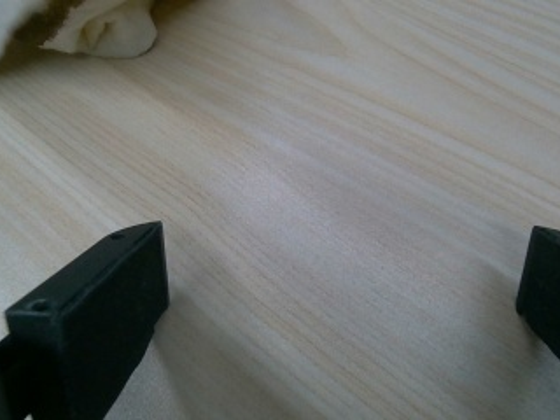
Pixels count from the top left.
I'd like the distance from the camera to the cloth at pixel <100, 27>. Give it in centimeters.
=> about 14 centimeters
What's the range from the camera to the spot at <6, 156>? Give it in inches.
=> about 5 inches
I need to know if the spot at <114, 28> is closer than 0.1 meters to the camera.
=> no
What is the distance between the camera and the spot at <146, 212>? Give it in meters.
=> about 0.11 meters
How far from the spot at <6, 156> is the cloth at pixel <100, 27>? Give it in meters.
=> about 0.05 meters
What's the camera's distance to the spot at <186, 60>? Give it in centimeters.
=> about 14 centimeters
